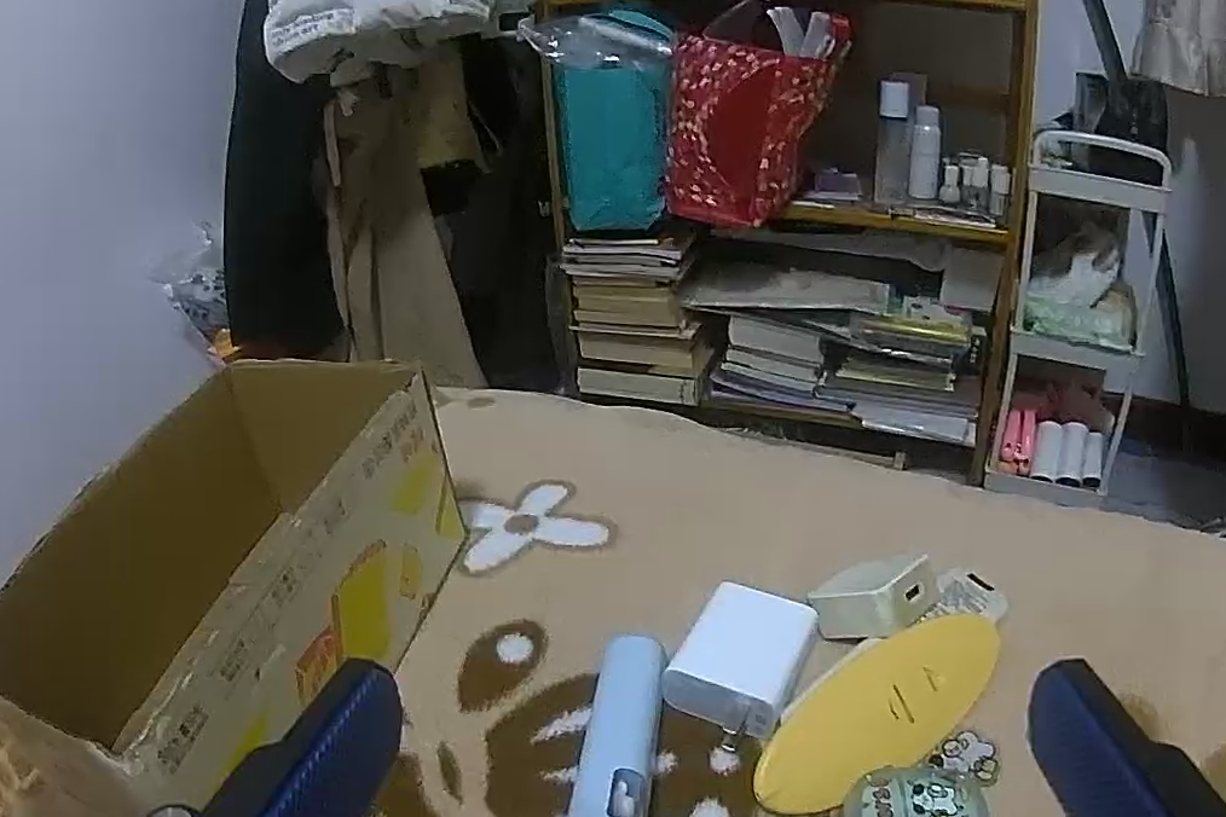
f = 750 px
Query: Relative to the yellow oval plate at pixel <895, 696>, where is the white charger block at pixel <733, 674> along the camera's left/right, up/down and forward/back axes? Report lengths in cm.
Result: Left 6.8 cm, up 0.8 cm, forward 1.3 cm.
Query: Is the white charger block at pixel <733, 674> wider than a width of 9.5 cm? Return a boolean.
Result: False
